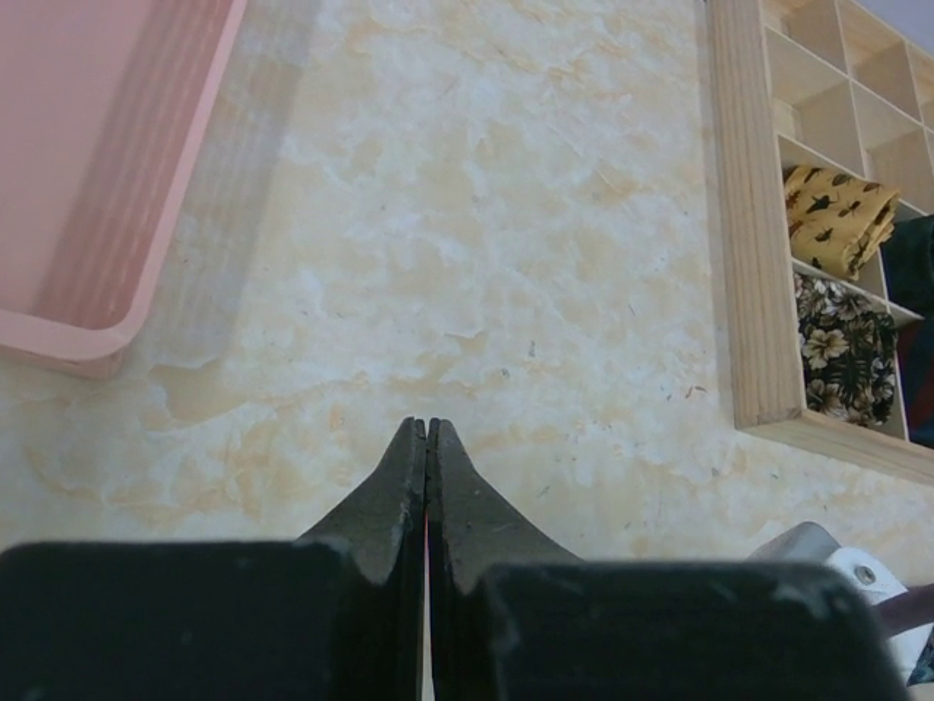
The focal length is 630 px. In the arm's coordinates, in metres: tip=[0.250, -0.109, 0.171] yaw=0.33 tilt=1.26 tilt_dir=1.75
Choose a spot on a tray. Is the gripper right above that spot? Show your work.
Tray: pixel (0, 117)
Going straight down, the gripper lands at: (271, 504)
Offset right in the image ≈ -0.137 m
Offset up in the image ≈ 0.157 m
Image right, in the arm's axes = (cos(yaw), sin(yaw)) = (cos(0.33), sin(0.33)) = (0.946, 0.324)
Image up, in the arm's axes = (-sin(yaw), cos(yaw)) = (-0.324, 0.946)
Move = offset right * image right + offset up * image up = -0.137 * (0.946, 0.324) + 0.157 * (-0.324, 0.946) = (-0.180, 0.104) m
Goal = tip + move = (0.250, -0.109) + (-0.180, 0.104) = (0.070, -0.005) m
Distance to move = sqrt((-0.180)^2 + 0.104^2) = 0.208 m
Lined up (within 0.02 m)? 0.208 >= 0.02, so no
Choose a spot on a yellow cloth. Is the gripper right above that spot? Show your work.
Yellow cloth: pixel (839, 205)
Going straight down, the gripper lands at: (271, 504)
Offset right in the image ≈ 0.373 m
Offset up in the image ≈ 0.224 m
Image right, in the arm's axes = (cos(yaw), sin(yaw)) = (cos(0.33), sin(0.33)) = (0.946, 0.324)
Image up, in the arm's axes = (-sin(yaw), cos(yaw)) = (-0.324, 0.946)
Move = offset right * image right + offset up * image up = 0.373 * (0.946, 0.324) + 0.224 * (-0.324, 0.946) = (0.280, 0.333) m
Goal = tip + move = (0.250, -0.109) + (0.280, 0.333) = (0.530, 0.224) m
Distance to move = sqrt(0.280^2 + 0.333^2) = 0.435 m
Lined up (within 0.02 m)? 0.435 >= 0.02, so no
